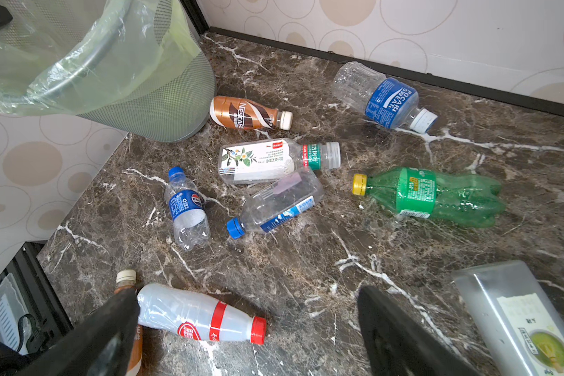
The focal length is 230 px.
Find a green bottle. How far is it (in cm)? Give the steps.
Position in the image: (424, 193)
Endpoints: (426, 217), (432, 171)
Size in pixels = sqrt((432 - 426)**2 + (217 - 171)**2) = 46 px
Physical size ~ 5.6 cm
Depth = focal length * physical size / size in pixels = 230 * 5.6 / 46 = 28.0 cm
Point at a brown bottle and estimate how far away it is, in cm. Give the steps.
Position in the image: (233, 112)
Endpoints: (210, 109), (291, 121)
Size in pixels = sqrt((291 - 210)**2 + (121 - 109)**2) = 82 px
Physical size ~ 16.1 cm
Depth = focal length * physical size / size in pixels = 230 * 16.1 / 82 = 45.2 cm
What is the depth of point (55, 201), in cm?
59.7
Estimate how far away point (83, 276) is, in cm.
48.3
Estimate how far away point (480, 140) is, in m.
0.342
